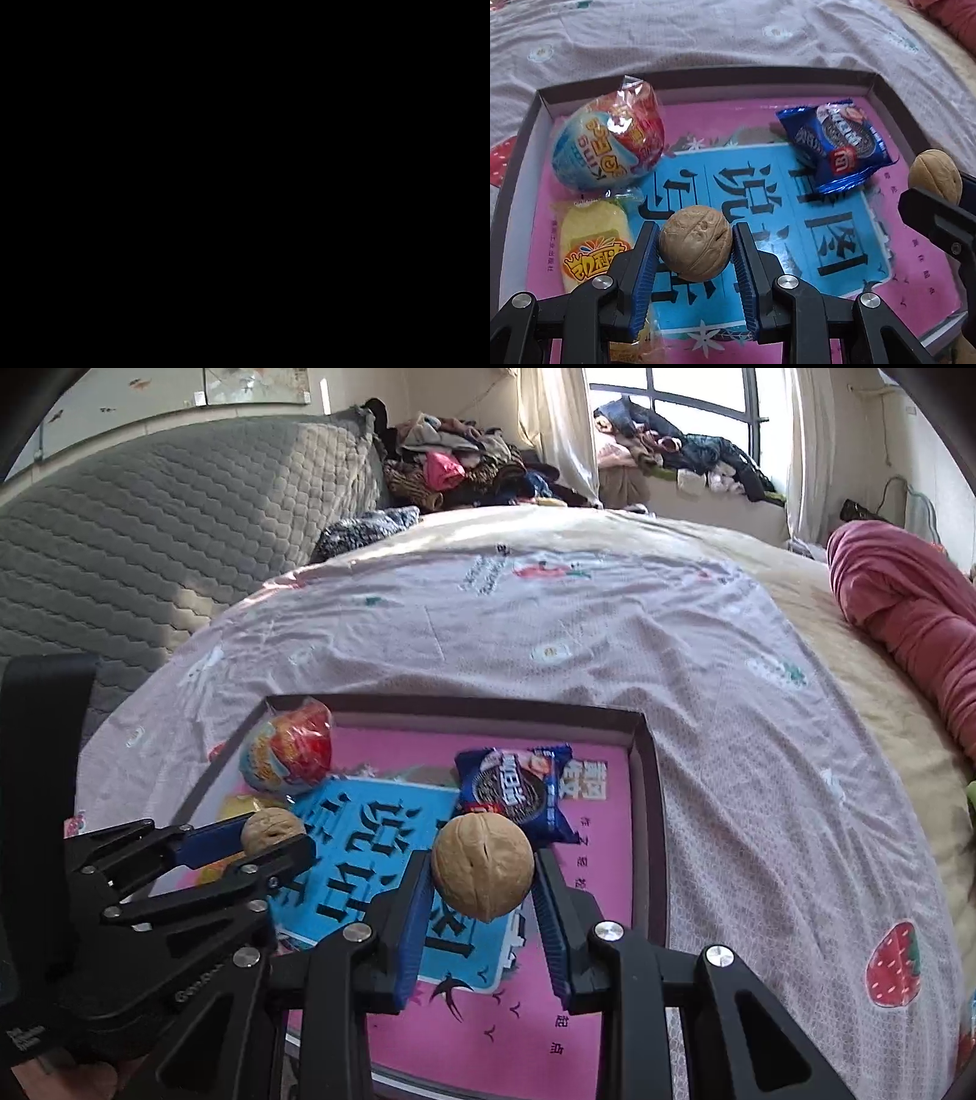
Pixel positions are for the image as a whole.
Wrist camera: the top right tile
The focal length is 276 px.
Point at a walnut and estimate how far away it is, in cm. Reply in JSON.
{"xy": [696, 243], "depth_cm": 10.3}
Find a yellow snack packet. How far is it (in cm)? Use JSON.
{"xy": [591, 245], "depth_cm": 12.2}
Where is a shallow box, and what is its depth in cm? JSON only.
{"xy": [524, 156], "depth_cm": 16.3}
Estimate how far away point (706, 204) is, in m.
0.166
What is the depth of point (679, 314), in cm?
12.8
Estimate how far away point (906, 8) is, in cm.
49.5
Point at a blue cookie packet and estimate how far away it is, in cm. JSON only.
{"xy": [836, 143], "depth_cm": 16.5}
